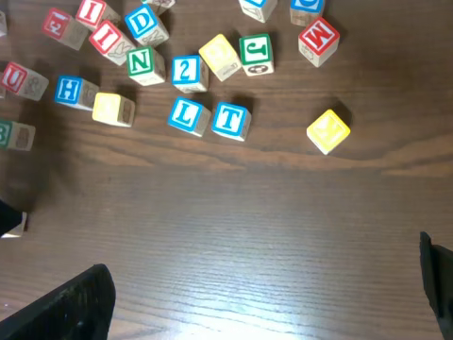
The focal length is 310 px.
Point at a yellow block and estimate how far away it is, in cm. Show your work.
Location: (328, 131)
Edge pixels: (315, 143), (340, 120)
Span in the image = √((340 - 315)² + (143 - 120)²) = 34 px
Real span ≈ 3.1 cm
Depth = focal length × real span / span in the image = 310 × 3.1 / 34 = 28.3 cm
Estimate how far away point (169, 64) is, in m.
0.348
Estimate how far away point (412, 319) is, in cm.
29.2
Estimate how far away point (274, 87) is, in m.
0.328
